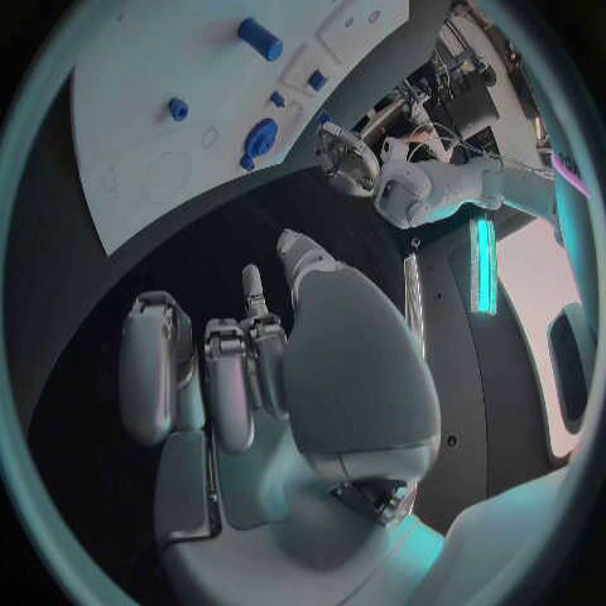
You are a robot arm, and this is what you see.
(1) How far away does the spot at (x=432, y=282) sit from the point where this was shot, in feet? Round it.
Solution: 6
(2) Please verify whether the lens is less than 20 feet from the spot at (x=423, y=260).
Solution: yep
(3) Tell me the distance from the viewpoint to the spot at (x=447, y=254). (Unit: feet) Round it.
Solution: 6
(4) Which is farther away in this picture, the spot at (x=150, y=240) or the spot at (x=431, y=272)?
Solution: spot at (x=431, y=272)
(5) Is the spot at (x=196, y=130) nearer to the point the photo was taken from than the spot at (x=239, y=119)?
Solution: yep
